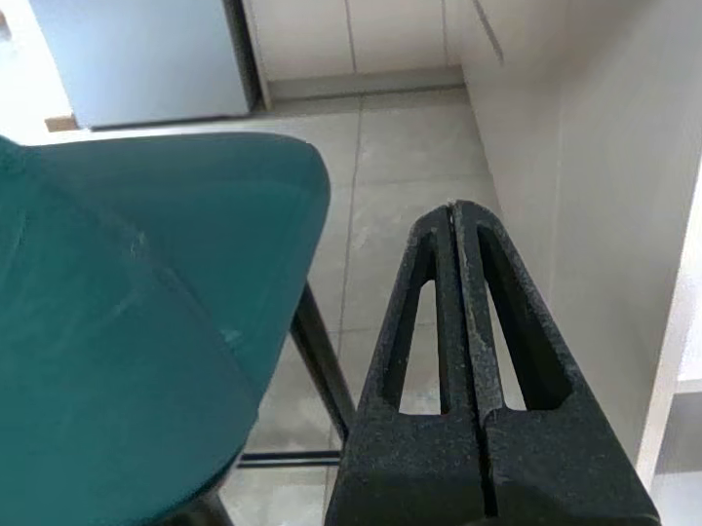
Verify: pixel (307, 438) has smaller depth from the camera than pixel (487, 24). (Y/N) Y
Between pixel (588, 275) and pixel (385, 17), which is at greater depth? pixel (385, 17)
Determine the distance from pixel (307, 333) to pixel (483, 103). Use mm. 1094 mm
